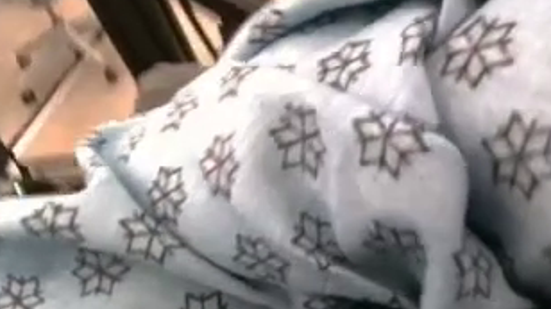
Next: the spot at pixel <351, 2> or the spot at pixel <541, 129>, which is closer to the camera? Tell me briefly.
That's the spot at pixel <541, 129>.
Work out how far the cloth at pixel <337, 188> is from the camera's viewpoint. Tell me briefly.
7.8 cm or so.
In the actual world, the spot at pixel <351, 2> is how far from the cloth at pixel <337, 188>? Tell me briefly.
It comes to 3.1 cm.
